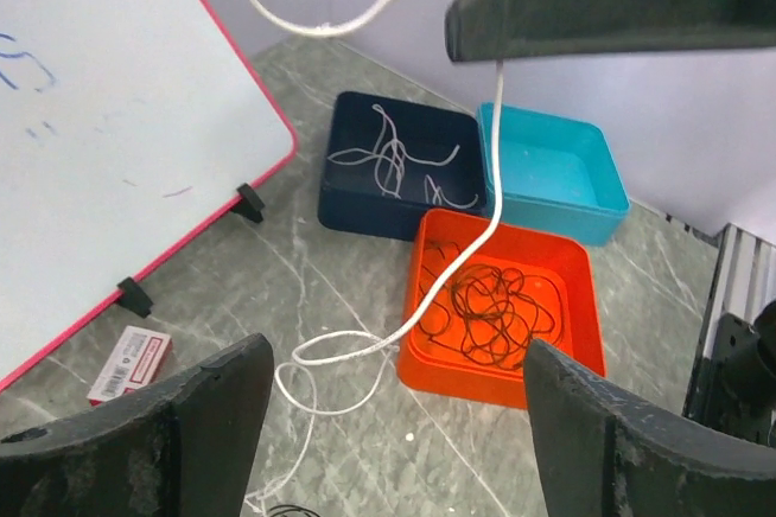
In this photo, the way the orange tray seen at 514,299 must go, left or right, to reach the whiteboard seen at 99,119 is left.
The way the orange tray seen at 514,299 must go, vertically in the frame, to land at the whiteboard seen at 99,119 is up.
